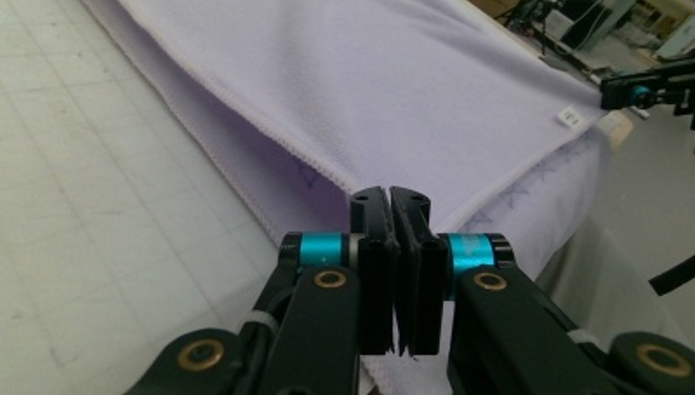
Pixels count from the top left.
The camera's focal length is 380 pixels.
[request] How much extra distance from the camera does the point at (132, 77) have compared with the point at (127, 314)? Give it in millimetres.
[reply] 66
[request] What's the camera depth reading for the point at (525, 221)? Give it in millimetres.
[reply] 206
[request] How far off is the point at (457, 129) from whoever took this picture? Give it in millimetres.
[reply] 239
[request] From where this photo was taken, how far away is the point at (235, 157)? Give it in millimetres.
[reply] 164
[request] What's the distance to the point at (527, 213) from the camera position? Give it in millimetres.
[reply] 212
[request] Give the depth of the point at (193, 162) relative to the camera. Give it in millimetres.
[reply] 160
